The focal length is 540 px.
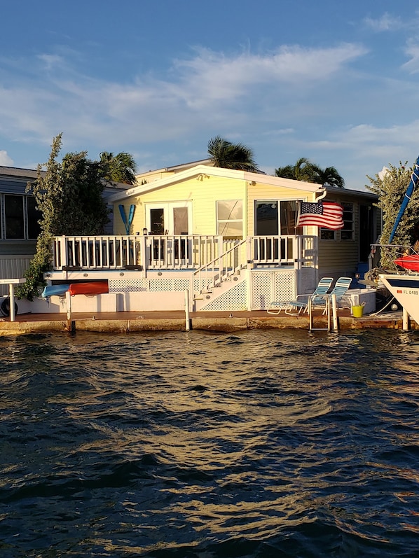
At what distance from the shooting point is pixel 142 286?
54.0ft

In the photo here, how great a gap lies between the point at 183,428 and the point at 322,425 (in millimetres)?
1971

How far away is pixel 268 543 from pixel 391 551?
1082 mm

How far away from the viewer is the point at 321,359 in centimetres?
1145

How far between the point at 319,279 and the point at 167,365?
8.93m

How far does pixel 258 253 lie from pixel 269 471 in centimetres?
1001

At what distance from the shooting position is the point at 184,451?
22.6ft

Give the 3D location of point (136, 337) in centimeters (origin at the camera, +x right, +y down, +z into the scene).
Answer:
(-187, 151, 1395)

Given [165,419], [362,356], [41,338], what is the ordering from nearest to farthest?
[165,419] < [362,356] < [41,338]

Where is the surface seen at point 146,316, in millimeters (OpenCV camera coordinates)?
(-1765, 1045, 15250)

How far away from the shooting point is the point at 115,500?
5.77m

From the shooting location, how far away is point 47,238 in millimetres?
16672

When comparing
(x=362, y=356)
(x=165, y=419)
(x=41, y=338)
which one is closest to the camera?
(x=165, y=419)

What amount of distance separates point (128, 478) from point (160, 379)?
3.98 meters

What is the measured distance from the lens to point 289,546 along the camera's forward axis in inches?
193

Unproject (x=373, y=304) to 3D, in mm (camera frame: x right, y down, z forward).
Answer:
(4891, 754, 16203)

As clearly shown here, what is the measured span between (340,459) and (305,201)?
12095mm

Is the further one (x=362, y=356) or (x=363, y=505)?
(x=362, y=356)

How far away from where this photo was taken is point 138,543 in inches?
195

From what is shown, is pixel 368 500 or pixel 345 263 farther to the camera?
pixel 345 263

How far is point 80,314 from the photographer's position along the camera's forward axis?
15859mm

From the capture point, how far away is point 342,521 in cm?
522

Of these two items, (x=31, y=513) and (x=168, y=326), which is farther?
(x=168, y=326)
